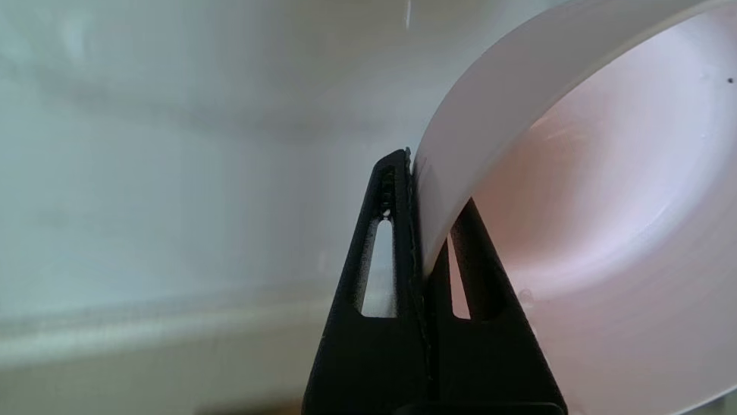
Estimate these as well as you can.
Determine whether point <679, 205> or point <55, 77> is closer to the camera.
point <679, 205>
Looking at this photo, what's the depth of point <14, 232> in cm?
approximately 41.0 centimetres
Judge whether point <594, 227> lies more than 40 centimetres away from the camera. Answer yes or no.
no
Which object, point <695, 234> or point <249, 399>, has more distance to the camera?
point <249, 399>
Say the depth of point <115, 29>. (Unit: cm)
approximately 34.4 centimetres
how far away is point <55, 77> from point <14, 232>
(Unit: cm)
approximately 14.9 centimetres
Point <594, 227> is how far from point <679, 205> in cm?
approximately 2.9 centimetres
